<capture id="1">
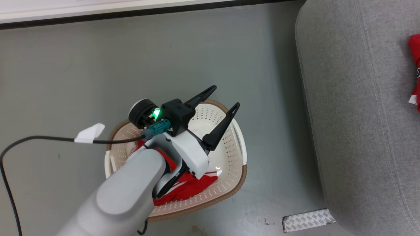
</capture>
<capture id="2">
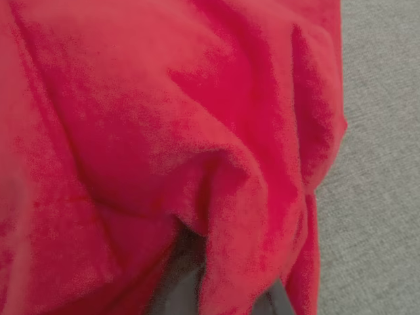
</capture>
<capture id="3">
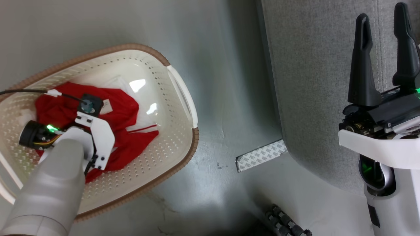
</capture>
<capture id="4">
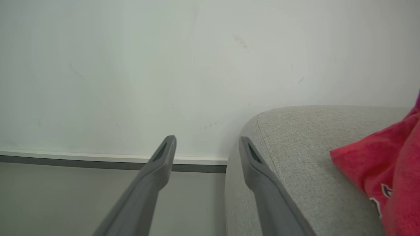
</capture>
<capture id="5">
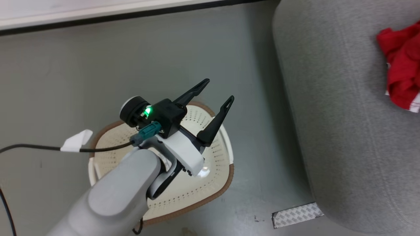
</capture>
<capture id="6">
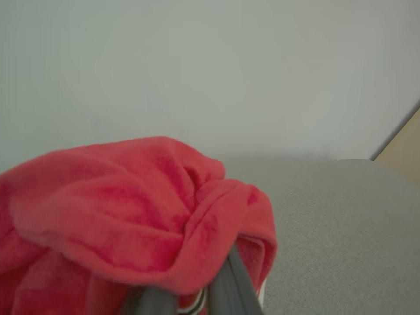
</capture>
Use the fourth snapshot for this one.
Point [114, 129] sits 0.511 meters from the camera.
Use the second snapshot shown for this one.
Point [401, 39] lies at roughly 0.158 meters from the camera.
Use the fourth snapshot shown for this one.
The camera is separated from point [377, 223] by 0.111 meters.
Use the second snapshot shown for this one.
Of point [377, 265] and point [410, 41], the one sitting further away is point [410, 41].
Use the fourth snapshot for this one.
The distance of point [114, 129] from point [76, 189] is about 0.242 meters.
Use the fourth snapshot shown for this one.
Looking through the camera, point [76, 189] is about 0.515 meters away.
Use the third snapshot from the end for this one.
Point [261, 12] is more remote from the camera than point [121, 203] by 0.263 meters.
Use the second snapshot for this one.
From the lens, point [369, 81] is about 0.144 meters away.
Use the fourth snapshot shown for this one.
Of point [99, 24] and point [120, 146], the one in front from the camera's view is point [99, 24].
